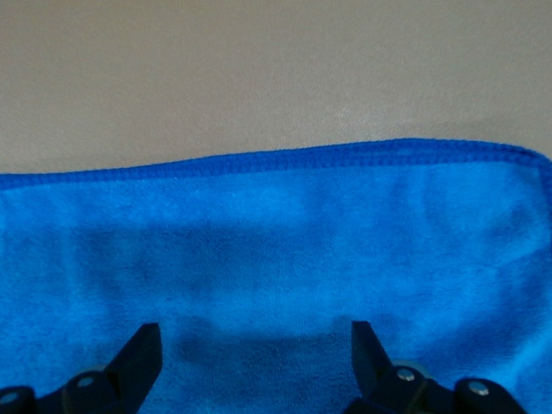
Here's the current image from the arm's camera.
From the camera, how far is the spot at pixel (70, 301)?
15.6 centimetres.
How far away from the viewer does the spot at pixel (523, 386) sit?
14.5 centimetres.
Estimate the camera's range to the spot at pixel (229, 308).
15.3 centimetres.
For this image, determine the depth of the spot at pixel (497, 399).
9.1 centimetres.
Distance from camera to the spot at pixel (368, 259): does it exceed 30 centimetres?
No.
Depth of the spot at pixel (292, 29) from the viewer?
15.9 centimetres.
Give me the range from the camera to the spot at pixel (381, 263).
15.2 centimetres.
